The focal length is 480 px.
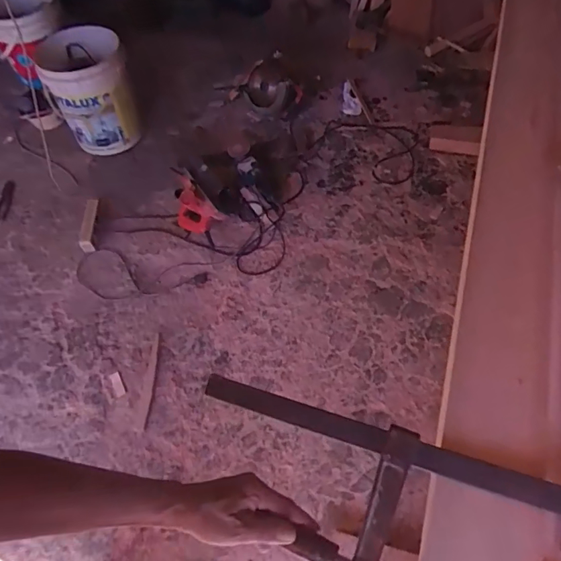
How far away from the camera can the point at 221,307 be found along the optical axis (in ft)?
4.900

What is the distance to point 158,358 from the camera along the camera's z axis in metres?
1.411

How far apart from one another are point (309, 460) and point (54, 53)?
1.604 m

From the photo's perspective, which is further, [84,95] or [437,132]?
[437,132]

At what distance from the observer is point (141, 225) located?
64.89 inches

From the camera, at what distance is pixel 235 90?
183.3 cm

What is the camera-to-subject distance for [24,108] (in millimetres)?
1843

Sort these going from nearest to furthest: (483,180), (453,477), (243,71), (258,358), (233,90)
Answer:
(453,477)
(483,180)
(258,358)
(233,90)
(243,71)

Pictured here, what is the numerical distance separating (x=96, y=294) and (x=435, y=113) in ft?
5.043

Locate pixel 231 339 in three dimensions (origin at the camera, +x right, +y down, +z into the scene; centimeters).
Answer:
(-14.9, 17.7, 143.6)

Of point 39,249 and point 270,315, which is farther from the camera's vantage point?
point 39,249

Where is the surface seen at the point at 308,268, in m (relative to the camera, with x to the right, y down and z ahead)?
(0.091, -0.039, 1.564)

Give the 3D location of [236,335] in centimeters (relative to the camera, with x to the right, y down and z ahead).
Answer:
(-13.4, 16.6, 144.8)

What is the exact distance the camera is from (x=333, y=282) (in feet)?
5.022

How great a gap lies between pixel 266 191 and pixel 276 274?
386 mm

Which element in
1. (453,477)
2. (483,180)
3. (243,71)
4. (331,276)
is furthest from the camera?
(243,71)

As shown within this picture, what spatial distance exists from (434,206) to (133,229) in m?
1.064

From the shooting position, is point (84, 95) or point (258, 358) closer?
point (258, 358)

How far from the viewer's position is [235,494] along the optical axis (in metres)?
0.516

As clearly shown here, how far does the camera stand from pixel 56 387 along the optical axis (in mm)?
1365

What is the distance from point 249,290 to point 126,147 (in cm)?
75.5

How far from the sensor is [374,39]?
6.875ft

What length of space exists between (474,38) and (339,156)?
0.801 metres
